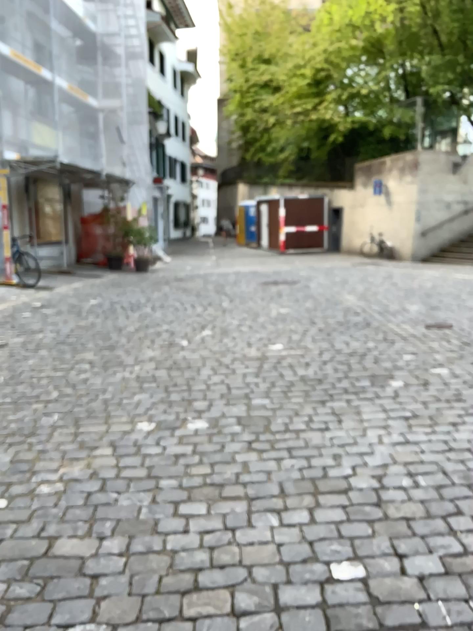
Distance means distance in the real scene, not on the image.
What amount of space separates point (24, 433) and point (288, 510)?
1.92 meters

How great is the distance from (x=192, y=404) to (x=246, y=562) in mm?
1811

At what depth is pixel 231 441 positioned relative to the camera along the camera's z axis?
3197mm

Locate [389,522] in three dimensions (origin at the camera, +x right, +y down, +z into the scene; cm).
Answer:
(66, 91, 231)

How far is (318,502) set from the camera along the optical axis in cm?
248

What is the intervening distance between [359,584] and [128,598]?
0.85 metres

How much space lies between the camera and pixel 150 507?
8.23 feet

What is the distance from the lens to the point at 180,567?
6.84 ft

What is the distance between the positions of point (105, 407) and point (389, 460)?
204cm

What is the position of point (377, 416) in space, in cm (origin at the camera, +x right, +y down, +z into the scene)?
(91, 67, 346)

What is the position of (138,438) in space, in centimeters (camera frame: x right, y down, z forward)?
(-62, 77, 328)

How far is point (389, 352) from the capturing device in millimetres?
4852

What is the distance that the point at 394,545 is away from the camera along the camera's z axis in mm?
2158

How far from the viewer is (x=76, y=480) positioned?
2.81 m

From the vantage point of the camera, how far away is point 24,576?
2088 mm

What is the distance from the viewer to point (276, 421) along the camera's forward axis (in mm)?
3471

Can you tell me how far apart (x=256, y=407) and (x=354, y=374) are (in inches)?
39.9
